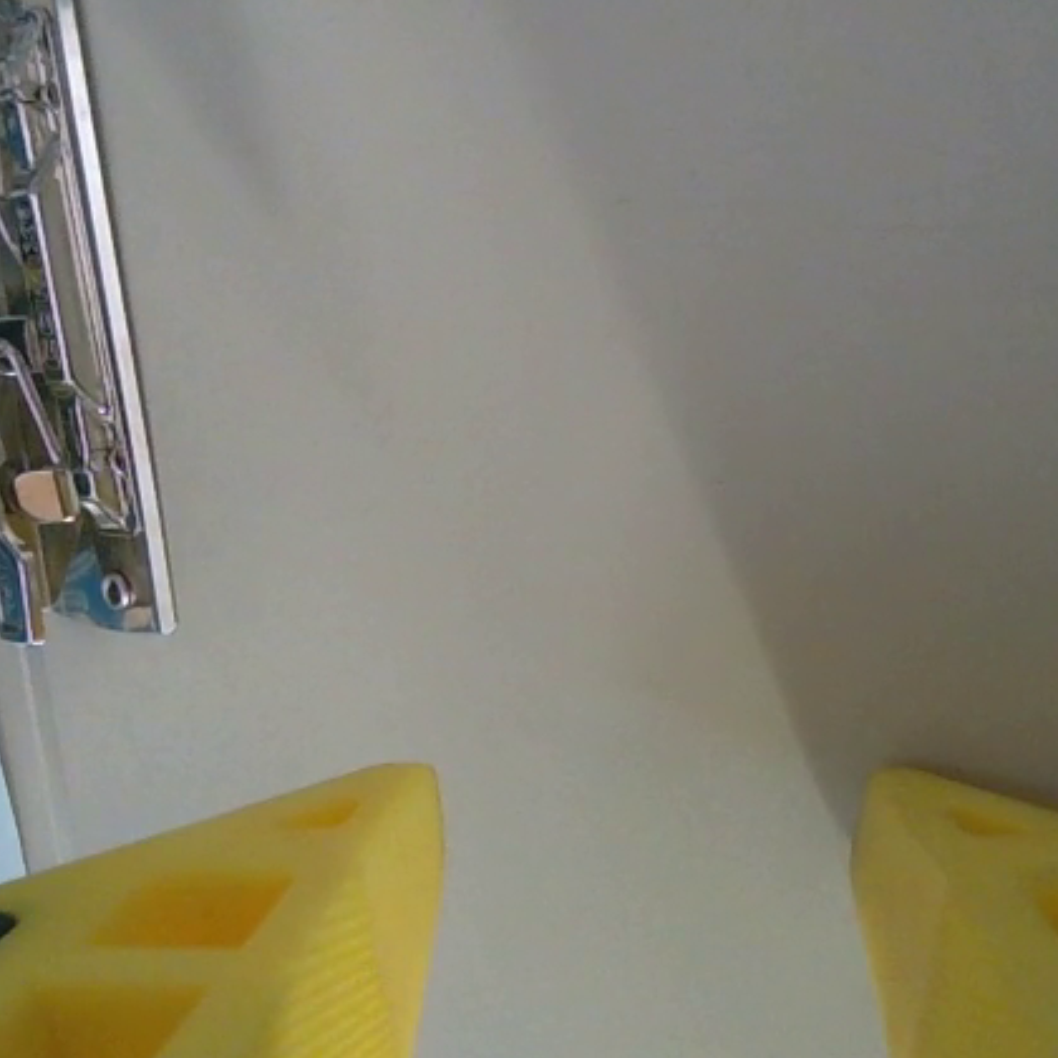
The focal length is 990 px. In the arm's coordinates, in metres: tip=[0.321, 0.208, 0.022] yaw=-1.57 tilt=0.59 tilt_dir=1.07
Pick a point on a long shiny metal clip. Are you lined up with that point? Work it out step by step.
Long shiny metal clip: at (23, 285)
Going straight down, the gripper lands at: (697, 775)
Error right in the picture ≈ -0.106 m
Error up in the picture ≈ 0.049 m
Picture right, in the arm's axes = (cos(yaw), sin(yaw)) = (cos(-1.57), sin(-1.57)) = (0.001, -1.000)
Picture up, in the arm's axes = (-sin(yaw), cos(yaw)) = (1.000, 0.001)
Move = error right × picture right + error up × picture up = -0.106 × (0.001, -1.000) + 0.049 × (1.000, 0.001) = (0.049, 0.106) m
Goal = tip + move = (0.321, 0.208) + (0.049, 0.106) = (0.370, 0.314) m
Distance to move = √(0.049² + 0.106²) = 0.117 m
Lined up (within 0.02 m)? 0.117 ≥ 0.02, so no
